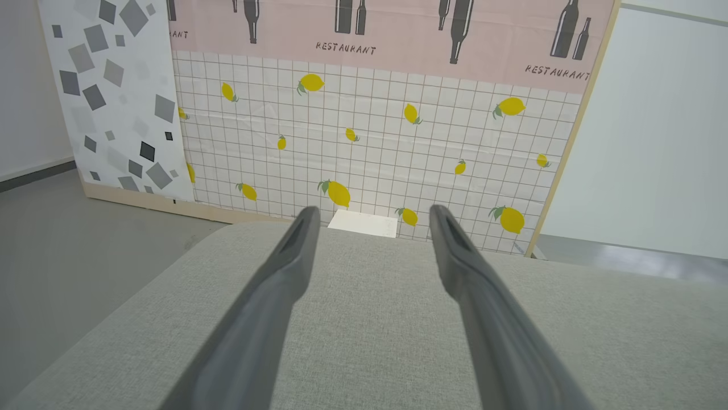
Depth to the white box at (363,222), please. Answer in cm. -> 91.2 centimetres.
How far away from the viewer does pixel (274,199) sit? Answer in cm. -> 100.9 centimetres.
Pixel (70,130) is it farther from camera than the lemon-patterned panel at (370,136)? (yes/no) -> Yes.
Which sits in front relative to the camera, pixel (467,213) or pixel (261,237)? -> Pixel (261,237).
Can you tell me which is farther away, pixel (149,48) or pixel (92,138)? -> Pixel (92,138).
